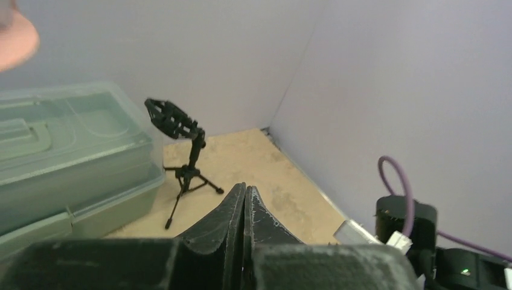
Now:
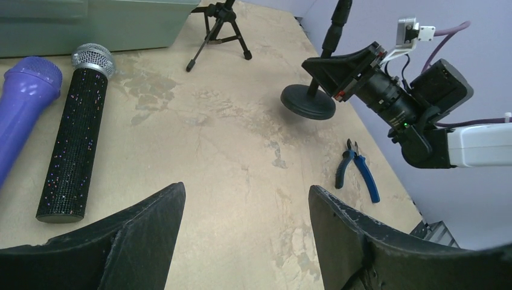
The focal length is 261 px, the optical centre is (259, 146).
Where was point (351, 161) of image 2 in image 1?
hidden
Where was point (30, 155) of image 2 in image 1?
out of view
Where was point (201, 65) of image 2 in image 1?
[179, 217]
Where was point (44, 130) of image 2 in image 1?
out of view
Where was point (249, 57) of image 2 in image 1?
[221, 192]
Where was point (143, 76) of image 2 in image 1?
hidden
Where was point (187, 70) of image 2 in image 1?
[166, 229]
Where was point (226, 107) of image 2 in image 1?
hidden
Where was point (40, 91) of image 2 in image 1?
out of view
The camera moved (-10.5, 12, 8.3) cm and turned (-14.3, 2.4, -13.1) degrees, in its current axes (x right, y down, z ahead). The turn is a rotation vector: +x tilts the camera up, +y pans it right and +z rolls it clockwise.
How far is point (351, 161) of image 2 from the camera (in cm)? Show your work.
In image 1: hidden, so can't triangulate
Depth by eye ~ 60.2 cm
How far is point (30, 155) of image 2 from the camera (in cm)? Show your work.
In image 1: out of view, so can't triangulate
Depth by eye ~ 28.6 cm
